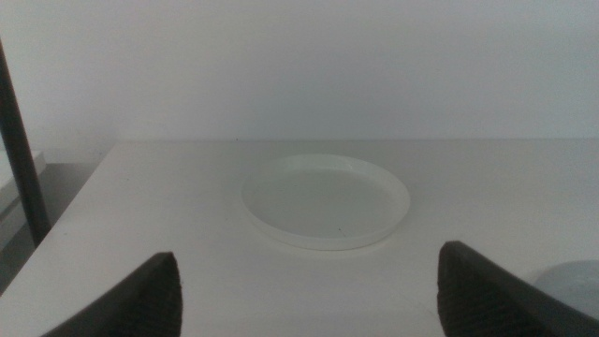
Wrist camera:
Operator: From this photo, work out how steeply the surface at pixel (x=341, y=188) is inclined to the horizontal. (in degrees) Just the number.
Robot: 1
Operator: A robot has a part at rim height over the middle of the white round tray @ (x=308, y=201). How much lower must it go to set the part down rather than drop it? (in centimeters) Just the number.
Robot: 1.6
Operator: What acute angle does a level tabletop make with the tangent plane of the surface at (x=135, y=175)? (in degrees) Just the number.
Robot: 0
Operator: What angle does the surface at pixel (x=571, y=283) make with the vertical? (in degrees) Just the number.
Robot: 72
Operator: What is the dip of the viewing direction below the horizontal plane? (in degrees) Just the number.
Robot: 26
